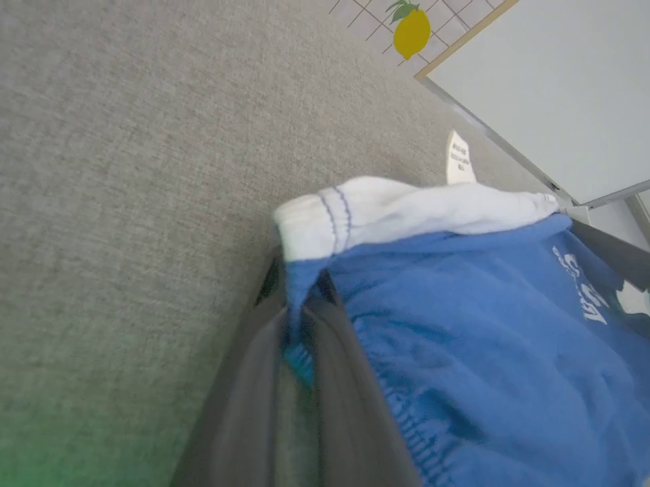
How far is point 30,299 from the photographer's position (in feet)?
0.199

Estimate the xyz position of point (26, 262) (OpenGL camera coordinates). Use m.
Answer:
(-0.063, -0.004, -0.062)

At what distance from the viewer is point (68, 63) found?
0.254 ft

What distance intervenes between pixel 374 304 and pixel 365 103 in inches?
3.90

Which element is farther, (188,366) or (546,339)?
(546,339)

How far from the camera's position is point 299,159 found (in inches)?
4.66

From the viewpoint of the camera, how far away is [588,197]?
1392mm

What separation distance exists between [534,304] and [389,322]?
0.325 ft

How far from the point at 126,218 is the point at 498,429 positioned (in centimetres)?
13.4

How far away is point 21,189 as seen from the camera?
6.4 cm

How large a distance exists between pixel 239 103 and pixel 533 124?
123.2 cm

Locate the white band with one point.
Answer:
(391, 210)

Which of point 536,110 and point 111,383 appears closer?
point 111,383

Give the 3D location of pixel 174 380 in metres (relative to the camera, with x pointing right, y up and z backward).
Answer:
(-0.035, -0.032, -0.074)

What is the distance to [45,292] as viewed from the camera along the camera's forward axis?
2.46 inches

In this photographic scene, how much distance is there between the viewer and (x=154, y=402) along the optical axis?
0.070 m

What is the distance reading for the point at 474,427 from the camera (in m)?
0.117
